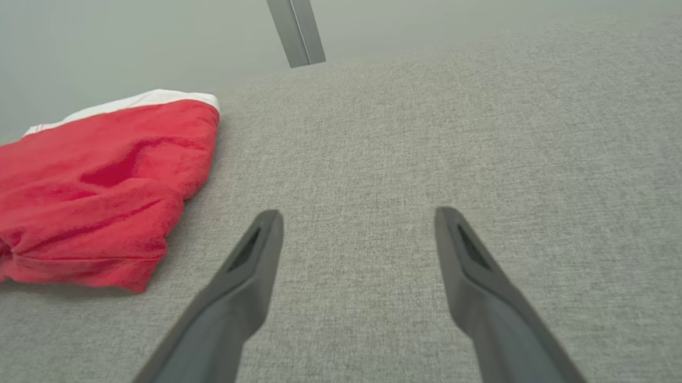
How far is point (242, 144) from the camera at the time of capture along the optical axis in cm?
28.9

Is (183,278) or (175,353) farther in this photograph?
(183,278)

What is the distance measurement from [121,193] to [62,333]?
8.0 centimetres

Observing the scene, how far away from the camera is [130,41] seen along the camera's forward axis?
0.736 metres

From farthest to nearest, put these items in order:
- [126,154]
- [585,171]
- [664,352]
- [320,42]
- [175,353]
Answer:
[320,42], [126,154], [585,171], [664,352], [175,353]

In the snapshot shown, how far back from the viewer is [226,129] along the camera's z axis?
314 mm

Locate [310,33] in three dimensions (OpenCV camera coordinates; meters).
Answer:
(-0.053, -0.283, 0.685)

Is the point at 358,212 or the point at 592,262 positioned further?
the point at 358,212

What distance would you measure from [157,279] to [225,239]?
42 millimetres

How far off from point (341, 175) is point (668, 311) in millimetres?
163

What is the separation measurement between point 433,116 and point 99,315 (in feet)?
0.751

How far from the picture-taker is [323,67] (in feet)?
1.261

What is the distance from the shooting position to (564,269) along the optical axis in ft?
0.517

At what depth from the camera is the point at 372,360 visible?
0.152 meters

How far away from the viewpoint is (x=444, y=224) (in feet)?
0.324

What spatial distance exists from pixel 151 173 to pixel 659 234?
26.4cm

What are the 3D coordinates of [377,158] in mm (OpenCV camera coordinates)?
(23, -21, 236)

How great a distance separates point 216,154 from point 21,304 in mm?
150

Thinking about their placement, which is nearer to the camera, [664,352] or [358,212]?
[664,352]

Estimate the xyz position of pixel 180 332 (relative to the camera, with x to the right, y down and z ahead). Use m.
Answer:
(-0.029, 0.026, 0.070)

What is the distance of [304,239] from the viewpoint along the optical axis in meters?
0.202

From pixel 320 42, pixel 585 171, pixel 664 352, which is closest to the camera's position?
pixel 664 352

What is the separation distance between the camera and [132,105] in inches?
11.79
